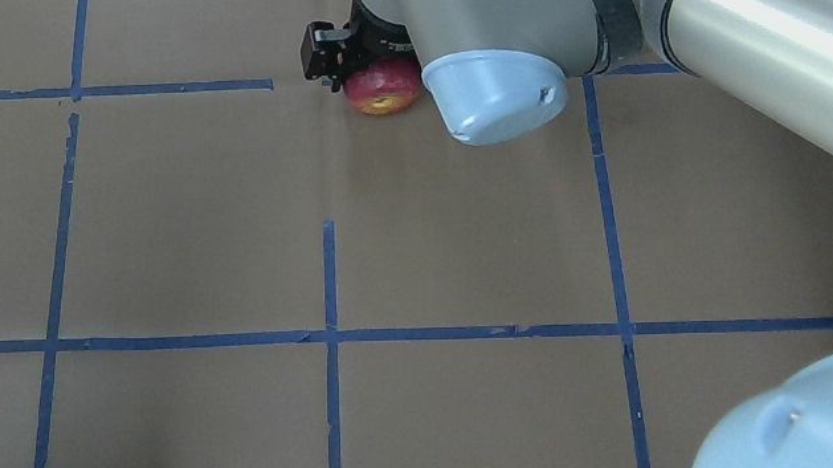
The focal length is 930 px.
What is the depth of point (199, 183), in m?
0.847
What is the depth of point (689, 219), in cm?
80.9
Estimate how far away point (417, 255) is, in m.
0.808
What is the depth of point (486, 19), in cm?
53.8
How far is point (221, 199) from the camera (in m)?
0.838
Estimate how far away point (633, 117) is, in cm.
85.7
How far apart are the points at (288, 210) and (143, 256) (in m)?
0.135
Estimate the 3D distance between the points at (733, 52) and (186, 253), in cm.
50.7
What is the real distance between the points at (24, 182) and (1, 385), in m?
0.182
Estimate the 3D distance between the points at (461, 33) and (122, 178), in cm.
42.7
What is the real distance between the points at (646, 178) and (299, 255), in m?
0.319
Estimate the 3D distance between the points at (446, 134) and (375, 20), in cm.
20.1
